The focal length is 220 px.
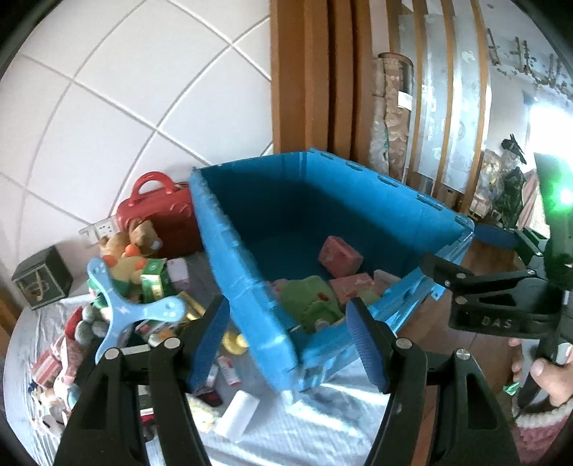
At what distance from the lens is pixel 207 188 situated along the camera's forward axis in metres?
0.398

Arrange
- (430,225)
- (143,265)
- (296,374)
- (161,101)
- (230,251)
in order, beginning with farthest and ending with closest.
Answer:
(161,101) → (143,265) → (430,225) → (230,251) → (296,374)

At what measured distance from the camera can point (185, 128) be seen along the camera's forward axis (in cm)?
63.4

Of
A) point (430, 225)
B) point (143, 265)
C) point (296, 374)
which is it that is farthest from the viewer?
point (143, 265)

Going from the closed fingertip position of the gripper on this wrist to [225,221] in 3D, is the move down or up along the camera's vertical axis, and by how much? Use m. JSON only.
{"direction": "up", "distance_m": 0.064}

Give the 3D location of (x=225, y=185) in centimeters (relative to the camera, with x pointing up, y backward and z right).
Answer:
(16.5, -60.9, -17.6)

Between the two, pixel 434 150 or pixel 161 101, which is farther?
pixel 434 150

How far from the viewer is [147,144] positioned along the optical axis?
0.586 meters

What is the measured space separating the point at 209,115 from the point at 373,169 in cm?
80.6

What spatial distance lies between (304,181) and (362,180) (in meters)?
0.257

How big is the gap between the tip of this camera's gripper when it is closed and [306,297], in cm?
31.6

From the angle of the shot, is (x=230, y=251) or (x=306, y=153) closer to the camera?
(x=230, y=251)

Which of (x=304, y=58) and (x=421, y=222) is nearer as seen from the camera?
(x=421, y=222)

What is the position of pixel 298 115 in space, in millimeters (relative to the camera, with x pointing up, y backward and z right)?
(474, -725, 45)

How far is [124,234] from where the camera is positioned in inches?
19.45

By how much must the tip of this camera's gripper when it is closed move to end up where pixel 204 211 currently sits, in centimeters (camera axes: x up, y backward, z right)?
(9.0, -24.0, -14.5)

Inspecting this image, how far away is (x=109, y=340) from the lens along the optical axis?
308 mm

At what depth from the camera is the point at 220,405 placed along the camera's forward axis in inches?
12.88

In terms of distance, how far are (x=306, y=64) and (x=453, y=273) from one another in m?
0.835

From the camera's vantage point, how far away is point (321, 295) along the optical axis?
44.9 centimetres

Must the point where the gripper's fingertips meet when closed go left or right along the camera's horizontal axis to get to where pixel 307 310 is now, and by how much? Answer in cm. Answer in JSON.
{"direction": "right", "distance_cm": 4.1}

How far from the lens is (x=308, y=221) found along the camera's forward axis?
0.780 m

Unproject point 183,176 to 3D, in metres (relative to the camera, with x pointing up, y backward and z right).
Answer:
(0.242, -0.717, -0.376)

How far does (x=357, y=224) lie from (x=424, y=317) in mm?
328

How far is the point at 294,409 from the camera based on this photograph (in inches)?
12.83

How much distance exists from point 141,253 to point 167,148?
1.269 ft

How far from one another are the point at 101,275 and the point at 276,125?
0.726 metres
